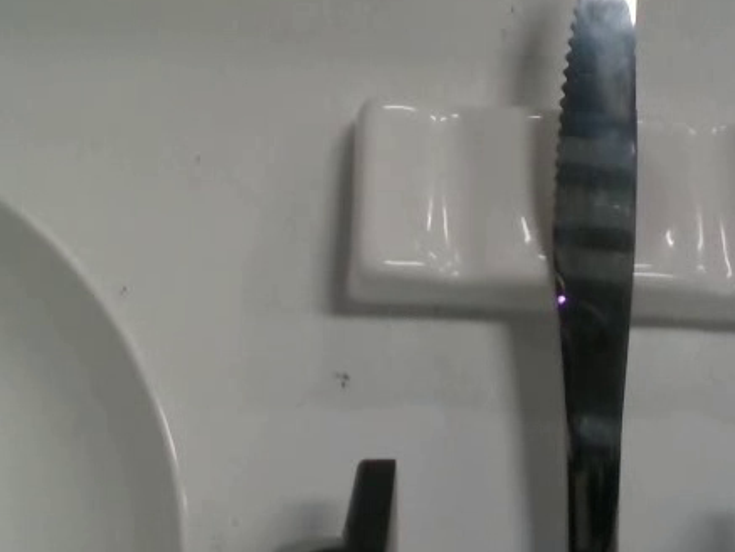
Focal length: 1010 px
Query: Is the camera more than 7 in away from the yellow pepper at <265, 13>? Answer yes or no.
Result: I don't see the yellow pepper anywhere in the frame.
